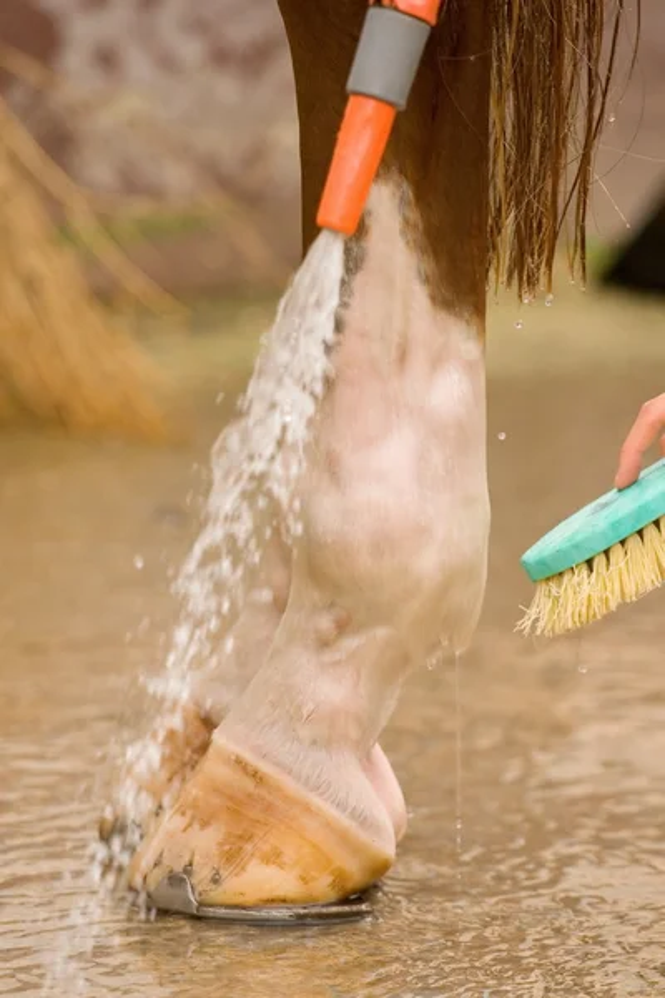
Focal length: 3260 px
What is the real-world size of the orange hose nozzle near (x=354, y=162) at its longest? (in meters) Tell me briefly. around 0.08 m
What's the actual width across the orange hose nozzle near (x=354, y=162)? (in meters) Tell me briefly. Somewhere near 0.03 m.
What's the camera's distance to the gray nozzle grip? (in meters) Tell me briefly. Estimated at 1.83 m.
